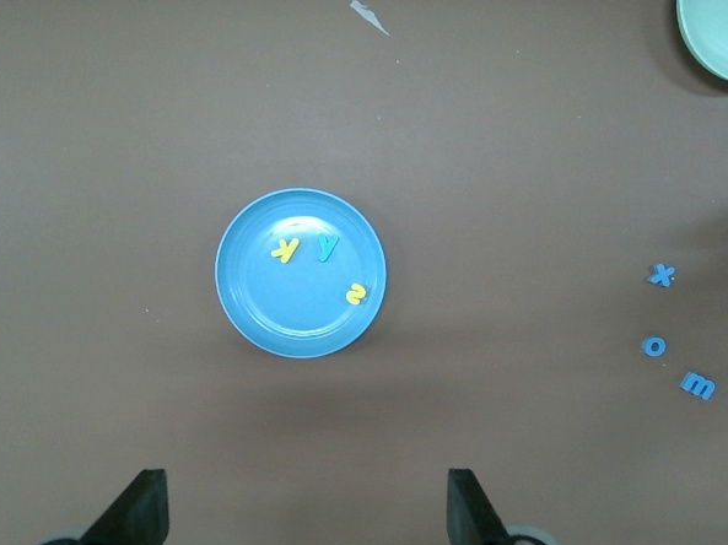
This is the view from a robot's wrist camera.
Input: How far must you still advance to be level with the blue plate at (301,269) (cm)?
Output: 41.0 cm
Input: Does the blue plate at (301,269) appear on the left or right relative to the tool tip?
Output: left
